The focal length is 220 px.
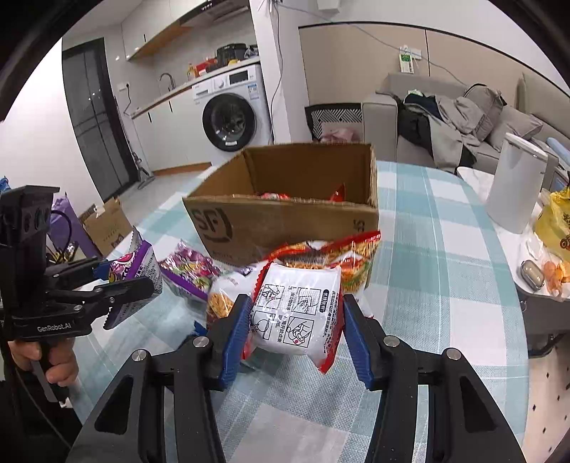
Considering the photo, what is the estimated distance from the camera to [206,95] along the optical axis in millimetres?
1362

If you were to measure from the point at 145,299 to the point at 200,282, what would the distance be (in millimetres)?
65

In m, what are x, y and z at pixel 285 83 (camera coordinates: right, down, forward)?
(-0.074, -1.246, 1.329)

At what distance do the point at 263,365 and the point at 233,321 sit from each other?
0.392 feet

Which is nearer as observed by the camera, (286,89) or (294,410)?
(294,410)

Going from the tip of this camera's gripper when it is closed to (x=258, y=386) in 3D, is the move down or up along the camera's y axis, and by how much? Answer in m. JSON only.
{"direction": "down", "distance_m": 0.088}

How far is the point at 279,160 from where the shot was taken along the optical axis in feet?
1.064

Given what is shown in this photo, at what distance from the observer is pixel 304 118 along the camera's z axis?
1802 millimetres

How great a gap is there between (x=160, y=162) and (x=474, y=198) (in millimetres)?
2839

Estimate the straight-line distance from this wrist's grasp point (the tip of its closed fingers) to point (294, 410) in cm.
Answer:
10.1

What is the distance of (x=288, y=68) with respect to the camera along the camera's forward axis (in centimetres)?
130.5

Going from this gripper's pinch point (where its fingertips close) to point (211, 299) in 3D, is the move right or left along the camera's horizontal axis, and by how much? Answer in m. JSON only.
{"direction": "left", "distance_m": 0.074}

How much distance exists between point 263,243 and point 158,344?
0.599 feet

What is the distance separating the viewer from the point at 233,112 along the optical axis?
58.39 inches

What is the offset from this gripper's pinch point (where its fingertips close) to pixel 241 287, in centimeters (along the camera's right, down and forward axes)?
(-4.5, -0.4, 4.3)

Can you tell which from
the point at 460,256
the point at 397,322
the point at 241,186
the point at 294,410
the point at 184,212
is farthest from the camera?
the point at 184,212

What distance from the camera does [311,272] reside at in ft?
0.419

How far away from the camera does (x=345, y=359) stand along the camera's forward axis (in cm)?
17.5

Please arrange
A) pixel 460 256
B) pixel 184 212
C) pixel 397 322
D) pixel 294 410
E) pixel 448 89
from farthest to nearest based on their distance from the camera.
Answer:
pixel 448 89 → pixel 184 212 → pixel 460 256 → pixel 397 322 → pixel 294 410

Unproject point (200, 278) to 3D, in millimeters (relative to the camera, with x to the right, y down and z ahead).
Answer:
(-103, 34, 220)

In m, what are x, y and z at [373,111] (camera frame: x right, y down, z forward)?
(0.453, -0.790, 1.036)

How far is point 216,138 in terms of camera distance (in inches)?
62.69

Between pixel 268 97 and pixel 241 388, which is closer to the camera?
pixel 241 388

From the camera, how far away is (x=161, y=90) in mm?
1867

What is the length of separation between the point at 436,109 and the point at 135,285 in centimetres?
173.9

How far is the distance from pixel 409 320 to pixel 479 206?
312mm

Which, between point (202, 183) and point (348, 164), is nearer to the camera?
point (202, 183)
